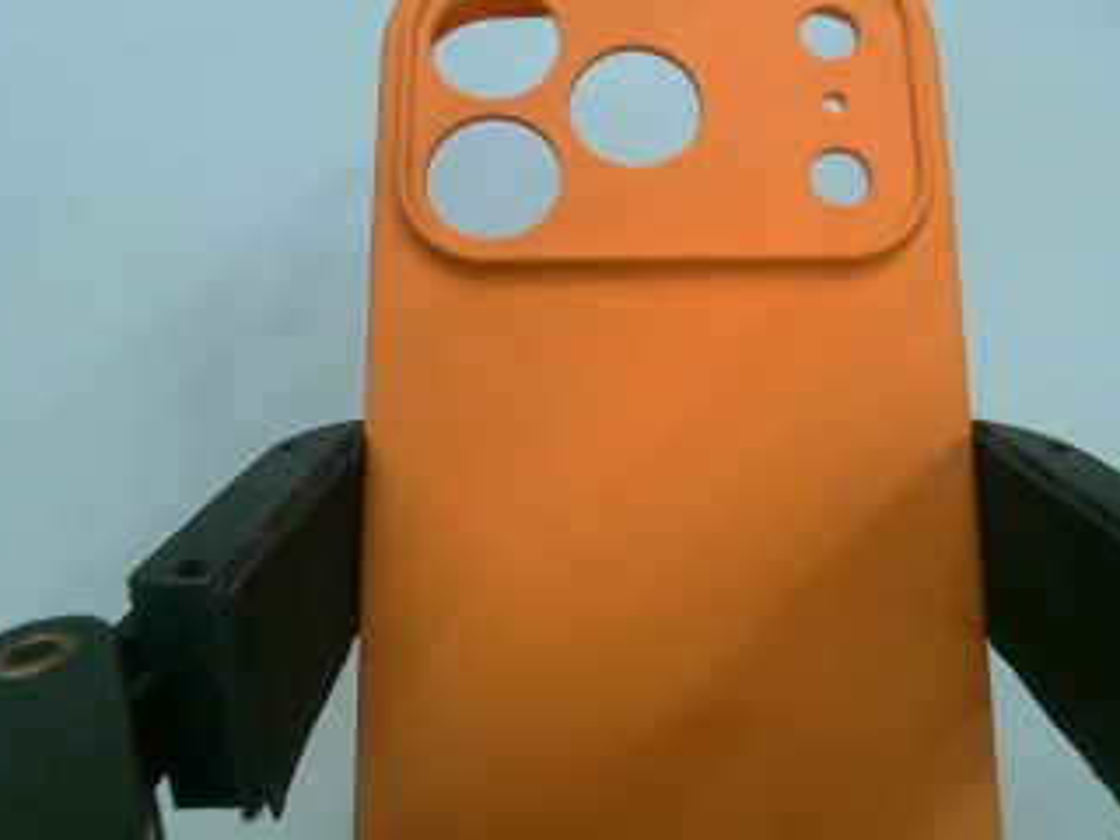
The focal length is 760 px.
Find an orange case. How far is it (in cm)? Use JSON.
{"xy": [673, 628], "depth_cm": 8.1}
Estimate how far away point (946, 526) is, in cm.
8.3
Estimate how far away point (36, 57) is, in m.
0.228
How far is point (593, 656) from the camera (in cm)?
8.1
